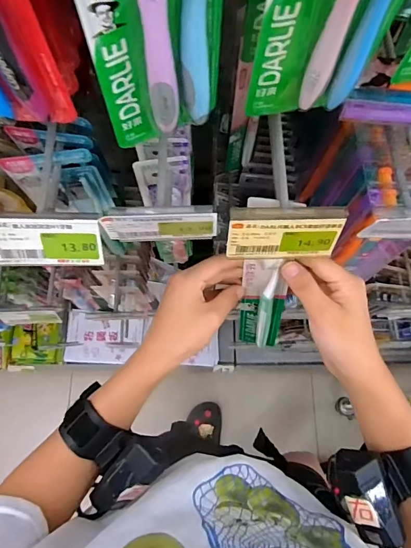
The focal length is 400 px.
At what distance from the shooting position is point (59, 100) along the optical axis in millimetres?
232

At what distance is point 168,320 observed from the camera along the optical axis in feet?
1.099

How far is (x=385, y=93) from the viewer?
0.288 metres

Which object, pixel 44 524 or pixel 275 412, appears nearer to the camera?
pixel 44 524

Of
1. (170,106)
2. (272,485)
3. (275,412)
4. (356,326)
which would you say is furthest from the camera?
(275,412)

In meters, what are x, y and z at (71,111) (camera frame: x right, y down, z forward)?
(-0.081, -0.099, 0.242)

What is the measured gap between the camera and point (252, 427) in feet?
4.057

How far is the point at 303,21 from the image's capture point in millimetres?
195

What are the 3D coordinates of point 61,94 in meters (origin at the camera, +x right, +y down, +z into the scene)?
(-0.083, -0.104, 0.230)

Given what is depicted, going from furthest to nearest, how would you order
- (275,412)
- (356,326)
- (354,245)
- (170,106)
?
(275,412)
(354,245)
(356,326)
(170,106)

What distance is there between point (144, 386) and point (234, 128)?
0.315 m

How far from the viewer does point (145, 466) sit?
0.316 meters

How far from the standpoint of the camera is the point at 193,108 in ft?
0.782

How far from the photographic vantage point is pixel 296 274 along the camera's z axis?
1.076ft

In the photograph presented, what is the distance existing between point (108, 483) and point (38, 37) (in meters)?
0.323

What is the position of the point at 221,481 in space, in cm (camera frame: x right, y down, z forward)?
(1.3, 17.3, 33.2)

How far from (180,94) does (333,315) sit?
0.202 meters

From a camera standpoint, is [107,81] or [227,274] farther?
[227,274]

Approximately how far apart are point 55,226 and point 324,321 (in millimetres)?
217

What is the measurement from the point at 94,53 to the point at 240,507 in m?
0.322

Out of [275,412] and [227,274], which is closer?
[227,274]

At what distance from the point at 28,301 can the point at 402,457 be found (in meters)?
0.577

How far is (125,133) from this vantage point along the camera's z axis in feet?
0.812
